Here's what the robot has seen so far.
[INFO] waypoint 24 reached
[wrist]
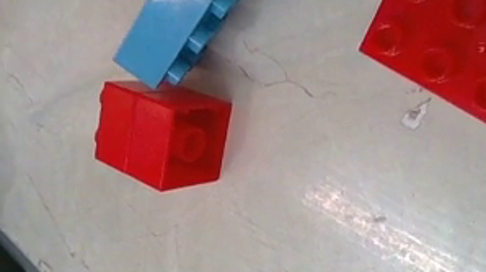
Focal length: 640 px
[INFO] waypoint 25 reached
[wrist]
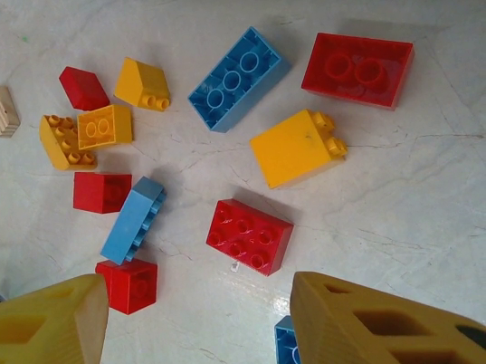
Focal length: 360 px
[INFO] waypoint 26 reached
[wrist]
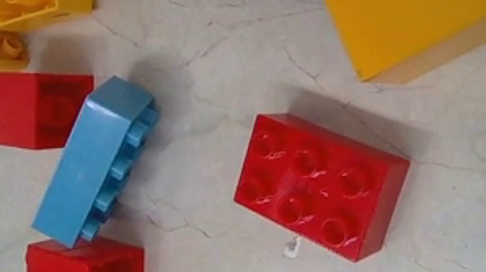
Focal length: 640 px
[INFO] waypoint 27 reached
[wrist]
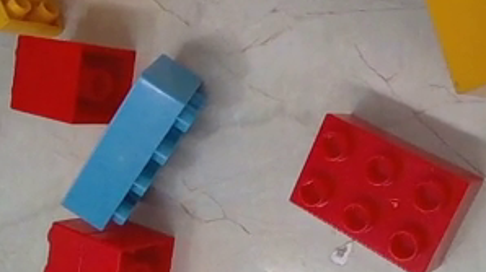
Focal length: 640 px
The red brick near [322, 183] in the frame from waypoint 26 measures 3 centimetres across.
